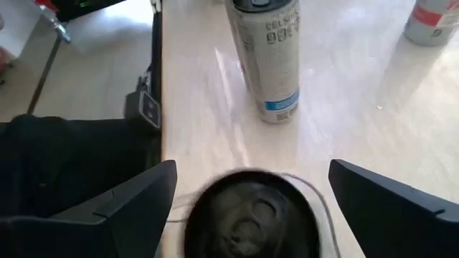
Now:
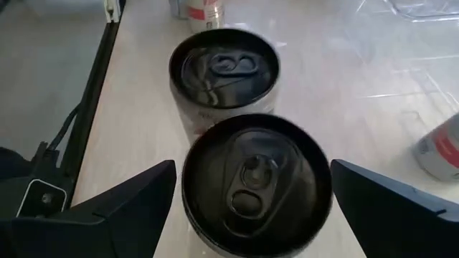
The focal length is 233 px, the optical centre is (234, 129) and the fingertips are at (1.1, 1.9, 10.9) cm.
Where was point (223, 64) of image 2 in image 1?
out of view
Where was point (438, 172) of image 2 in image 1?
[420, 38]
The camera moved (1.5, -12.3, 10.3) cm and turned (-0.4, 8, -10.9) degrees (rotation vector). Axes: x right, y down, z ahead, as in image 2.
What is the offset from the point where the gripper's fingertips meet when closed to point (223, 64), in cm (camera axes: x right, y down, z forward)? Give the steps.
In image 1: out of view, so can't triangulate
Estimated depth ≈ 11.8 cm
Right of the camera = (x − centre x) × depth ÷ focal length = (223 − 234) × 11.8 ÷ 233 = -0.6 cm
Down from the camera = (y − centre y) × depth ÷ focal length = (64 − 129) × 11.8 ÷ 233 = -3.3 cm
From the fingertips = (right, down, depth) − fingertips = (-0.6, -3.3, 11.8) − (1.1, 1.9, 10.9) = (-1.7, -5.2, 0.9) cm
Between the fingers? no
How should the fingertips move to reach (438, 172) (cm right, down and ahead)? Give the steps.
In image 1: (420, 38)
Lens distortion: small
Corrected for the turn = (420, 38) rotated by (0.4, -8, 10.9) degrees = (384, 75)
Shift in y = 75 − 172 = -97 px
Pixels from centre = 75 − 129 = -54 px
Depth = (focal length × move down − pixels from centre × move ahead) ÷ shift = (233 × (-12.3) − (-54) × 10.3) ÷ (-97) = (-2865.9 − (-556.2)) ÷ (-97) = -2309.7 ÷ (-97) = 23.8 cm
Right of the camera ≈ 21.2 cm
Down from the camera ≈ 4.5 cm
From the fingertips = (right, down, depth) − fingertips = (21.2, 4.5, 23.8) − (1.1, 1.9, 10.9) = (20.1, 2.6, 12.9) cm
Between the fingers? no
